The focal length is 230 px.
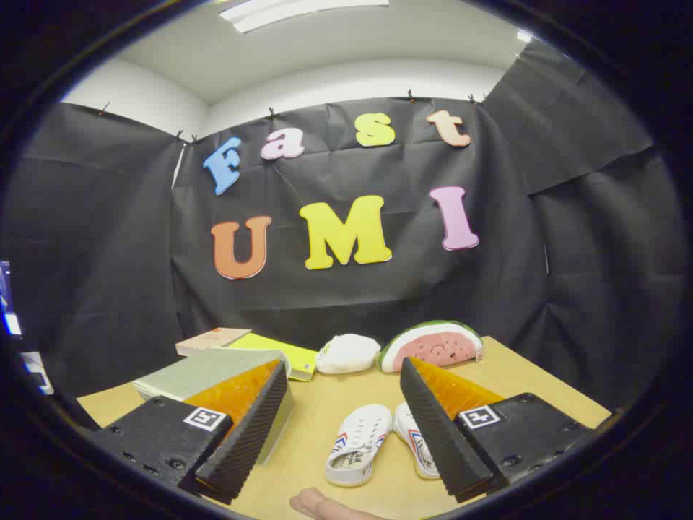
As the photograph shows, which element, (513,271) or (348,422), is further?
(513,271)

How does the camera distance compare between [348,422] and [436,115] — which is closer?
[348,422]

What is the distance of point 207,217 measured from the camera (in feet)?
3.232

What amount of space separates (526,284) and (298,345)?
40.48 inches

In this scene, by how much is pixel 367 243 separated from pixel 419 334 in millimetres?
462

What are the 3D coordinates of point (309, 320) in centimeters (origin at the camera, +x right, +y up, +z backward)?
(-14.7, -27.2, -88.3)

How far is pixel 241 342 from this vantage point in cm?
60.8

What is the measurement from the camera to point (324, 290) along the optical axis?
0.893 meters

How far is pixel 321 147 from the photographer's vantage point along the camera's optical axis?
37.83 inches

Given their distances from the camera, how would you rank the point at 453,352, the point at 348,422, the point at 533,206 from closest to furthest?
the point at 348,422 < the point at 453,352 < the point at 533,206

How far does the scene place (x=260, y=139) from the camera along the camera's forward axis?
39.72 inches

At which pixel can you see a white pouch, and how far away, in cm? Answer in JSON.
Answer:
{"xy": [346, 353], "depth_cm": 58.3}

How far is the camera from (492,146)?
837 mm

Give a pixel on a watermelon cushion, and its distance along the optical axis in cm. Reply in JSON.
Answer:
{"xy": [432, 345], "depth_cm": 54.0}

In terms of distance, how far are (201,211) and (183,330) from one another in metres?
0.690

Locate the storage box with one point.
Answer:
(204, 372)

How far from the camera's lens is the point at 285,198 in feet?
3.123

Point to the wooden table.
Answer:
[525, 375]

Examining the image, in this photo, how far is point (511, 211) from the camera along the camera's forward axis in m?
0.815

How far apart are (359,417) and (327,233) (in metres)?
0.750

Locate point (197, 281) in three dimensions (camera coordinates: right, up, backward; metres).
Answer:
(-0.691, -0.108, -0.915)
